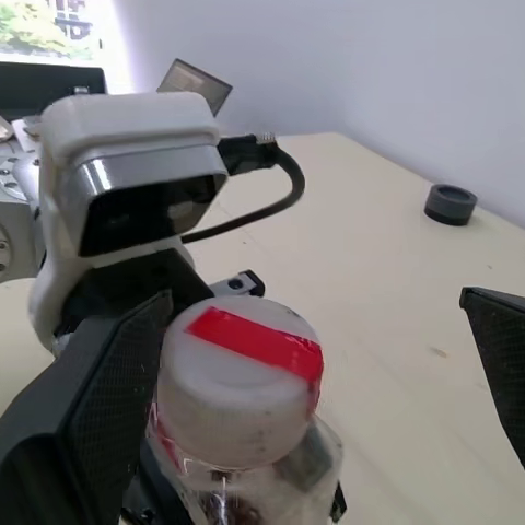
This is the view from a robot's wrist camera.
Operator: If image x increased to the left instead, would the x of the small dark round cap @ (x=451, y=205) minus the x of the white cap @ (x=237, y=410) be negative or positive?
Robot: negative
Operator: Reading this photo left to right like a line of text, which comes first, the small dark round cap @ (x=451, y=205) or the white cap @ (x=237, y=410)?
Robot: the white cap
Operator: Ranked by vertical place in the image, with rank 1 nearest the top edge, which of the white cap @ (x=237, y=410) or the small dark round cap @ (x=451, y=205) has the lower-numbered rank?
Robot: the small dark round cap
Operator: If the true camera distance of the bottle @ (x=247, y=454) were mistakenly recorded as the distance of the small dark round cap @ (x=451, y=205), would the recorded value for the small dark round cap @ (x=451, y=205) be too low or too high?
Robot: too low
